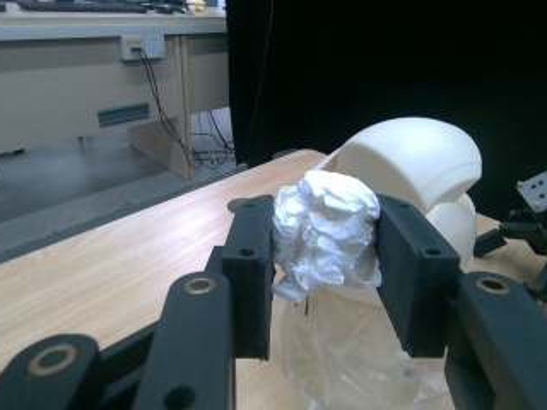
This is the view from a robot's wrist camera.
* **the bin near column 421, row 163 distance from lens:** 21.8 cm
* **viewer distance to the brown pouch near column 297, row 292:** Brown pouch not visible
